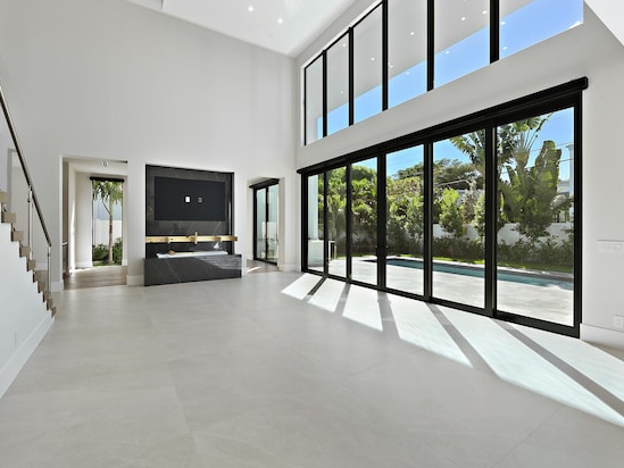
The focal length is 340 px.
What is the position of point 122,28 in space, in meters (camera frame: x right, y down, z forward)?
(-3.98, -4.29, 7.09)

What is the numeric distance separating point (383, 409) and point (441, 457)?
514 mm

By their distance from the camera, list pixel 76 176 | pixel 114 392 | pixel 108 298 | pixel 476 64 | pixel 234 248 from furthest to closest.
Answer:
pixel 76 176
pixel 234 248
pixel 108 298
pixel 476 64
pixel 114 392

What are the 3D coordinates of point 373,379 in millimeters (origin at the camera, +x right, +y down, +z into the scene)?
(477, 1139, 2669)

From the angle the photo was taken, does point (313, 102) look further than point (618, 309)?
Yes

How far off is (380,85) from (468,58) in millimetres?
2020

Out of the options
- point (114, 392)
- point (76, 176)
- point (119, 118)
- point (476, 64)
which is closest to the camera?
point (114, 392)

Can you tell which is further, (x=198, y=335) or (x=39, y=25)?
(x=39, y=25)

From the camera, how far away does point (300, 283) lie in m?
7.36

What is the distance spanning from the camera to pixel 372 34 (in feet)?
23.3

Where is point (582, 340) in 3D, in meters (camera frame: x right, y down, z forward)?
(2.85, 1.12, 3.67)

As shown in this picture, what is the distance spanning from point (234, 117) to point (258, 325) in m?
6.01

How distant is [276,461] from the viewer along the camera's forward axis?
5.56 ft

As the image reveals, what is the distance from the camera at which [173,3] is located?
280 inches

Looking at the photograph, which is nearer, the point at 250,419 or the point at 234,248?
the point at 250,419

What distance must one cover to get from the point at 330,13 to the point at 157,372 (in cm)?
773

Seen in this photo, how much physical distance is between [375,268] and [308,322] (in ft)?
8.54

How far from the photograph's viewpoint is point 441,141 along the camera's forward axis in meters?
5.28

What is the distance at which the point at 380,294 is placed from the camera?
6034 mm

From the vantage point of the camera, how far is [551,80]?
3.95 meters

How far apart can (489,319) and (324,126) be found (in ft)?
19.0

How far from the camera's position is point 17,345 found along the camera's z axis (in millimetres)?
2824

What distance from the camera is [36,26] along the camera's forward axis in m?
6.35
